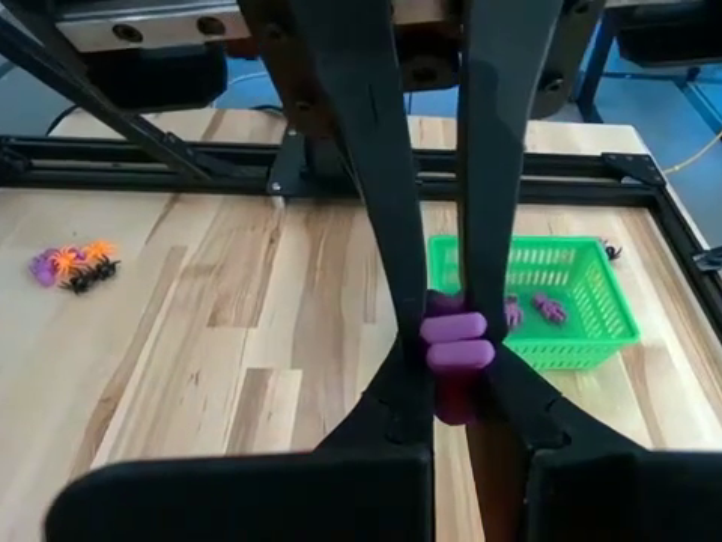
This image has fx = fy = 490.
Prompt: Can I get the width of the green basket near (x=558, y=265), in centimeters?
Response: I'd say 9.7 cm.

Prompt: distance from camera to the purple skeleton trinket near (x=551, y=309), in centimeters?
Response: The purple skeleton trinket near (x=551, y=309) sits about 43.8 cm away.

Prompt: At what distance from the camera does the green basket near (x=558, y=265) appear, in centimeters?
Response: Estimated at 45.2 cm.

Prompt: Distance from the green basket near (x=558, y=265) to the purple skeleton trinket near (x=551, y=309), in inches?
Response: Close to 1.7 in.

